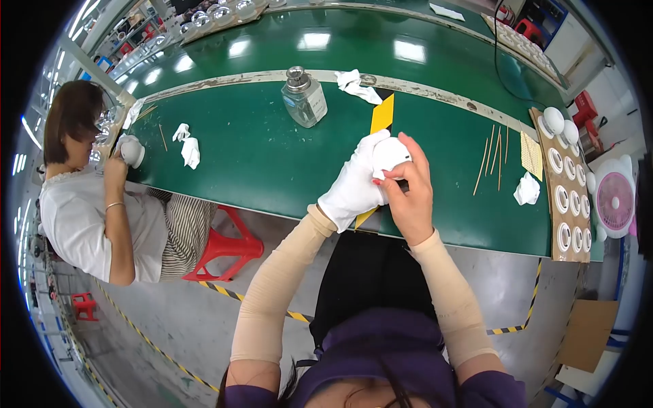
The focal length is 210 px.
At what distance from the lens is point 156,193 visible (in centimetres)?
62.2

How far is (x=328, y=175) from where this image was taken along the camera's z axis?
35.6cm

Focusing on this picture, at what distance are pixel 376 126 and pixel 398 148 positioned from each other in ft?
0.386

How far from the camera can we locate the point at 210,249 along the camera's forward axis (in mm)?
729

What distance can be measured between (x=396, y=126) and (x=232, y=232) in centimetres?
114.9

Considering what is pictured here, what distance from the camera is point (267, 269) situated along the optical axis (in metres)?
0.286

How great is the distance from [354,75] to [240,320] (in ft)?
1.637

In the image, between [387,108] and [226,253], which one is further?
[226,253]

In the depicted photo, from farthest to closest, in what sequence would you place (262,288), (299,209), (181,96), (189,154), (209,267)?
1. (209,267)
2. (181,96)
3. (189,154)
4. (299,209)
5. (262,288)

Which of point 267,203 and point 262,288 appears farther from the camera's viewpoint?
point 267,203

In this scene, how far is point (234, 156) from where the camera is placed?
37.9cm

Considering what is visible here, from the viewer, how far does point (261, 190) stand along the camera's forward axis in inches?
14.22

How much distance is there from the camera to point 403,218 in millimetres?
258

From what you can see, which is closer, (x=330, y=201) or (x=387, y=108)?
(x=330, y=201)

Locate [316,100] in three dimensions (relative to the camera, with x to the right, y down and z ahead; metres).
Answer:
(-0.029, -0.178, 0.321)

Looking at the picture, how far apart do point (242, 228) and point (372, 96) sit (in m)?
0.856

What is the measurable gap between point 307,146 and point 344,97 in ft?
0.431

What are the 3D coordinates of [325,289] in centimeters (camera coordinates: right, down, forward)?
(-2.1, 21.3, 51.3)

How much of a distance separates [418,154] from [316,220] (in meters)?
0.167

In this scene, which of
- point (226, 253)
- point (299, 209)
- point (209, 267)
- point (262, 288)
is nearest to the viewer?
point (262, 288)

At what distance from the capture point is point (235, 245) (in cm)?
88.8

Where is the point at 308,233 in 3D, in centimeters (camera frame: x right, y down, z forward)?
(-3.6, 3.6, 28.9)

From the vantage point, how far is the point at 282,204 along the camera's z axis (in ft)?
1.153
